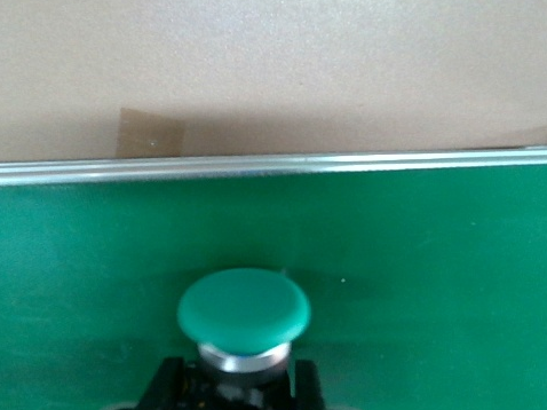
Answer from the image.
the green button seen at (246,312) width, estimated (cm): 4.0
